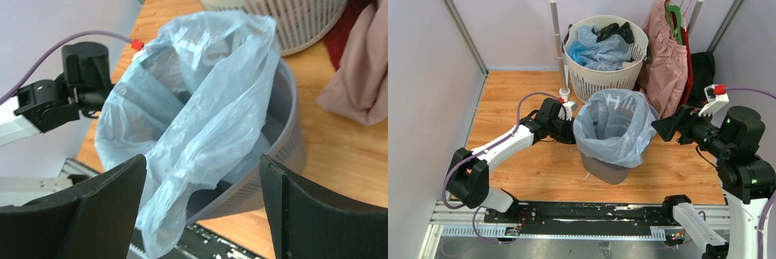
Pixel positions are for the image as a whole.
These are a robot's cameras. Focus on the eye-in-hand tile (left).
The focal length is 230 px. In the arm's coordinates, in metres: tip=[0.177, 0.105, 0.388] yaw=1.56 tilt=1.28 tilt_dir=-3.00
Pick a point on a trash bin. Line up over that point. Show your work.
Trash bin: at (290, 135)
Going straight down, the gripper lands at: (250, 180)
Error right in the picture: about 0.044 m
Error up in the picture: about 0.039 m
Picture right, in the arm's axes = (cos(yaw), sin(yaw)) = (cos(1.56), sin(1.56)) = (0.011, 1.000)
Picture up, in the arm's axes = (-sin(yaw), cos(yaw)) = (-1.000, 0.011)
Move = error right * picture right + error up * picture up = 0.044 * (0.011, 1.000) + 0.039 * (-1.000, 0.011) = (-0.039, 0.044) m
Target = tip + move = (0.177, 0.105) + (-0.039, 0.044) = (0.138, 0.149) m
Length of the move = sqrt((-0.039)^2 + 0.044^2) = 0.059 m
Already lined up (within 0.02 m)? 0.059 >= 0.02, so no
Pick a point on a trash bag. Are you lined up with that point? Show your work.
Trash bag: at (212, 108)
Going straight down, the gripper lands at: (250, 180)
Error right in the picture: about -0.023 m
Error up in the picture: about 0.067 m
Picture right, in the arm's axes = (cos(yaw), sin(yaw)) = (cos(1.56), sin(1.56)) = (0.011, 1.000)
Picture up, in the arm's axes = (-sin(yaw), cos(yaw)) = (-1.000, 0.011)
Move = error right * picture right + error up * picture up = -0.023 * (0.011, 1.000) + 0.067 * (-1.000, 0.011) = (-0.067, -0.022) m
Target = tip + move = (0.177, 0.105) + (-0.067, -0.022) = (0.110, 0.083) m
Length of the move = sqrt((-0.067)^2 + (-0.022)^2) = 0.071 m
Lined up (within 0.02 m)? 0.071 >= 0.02, so no
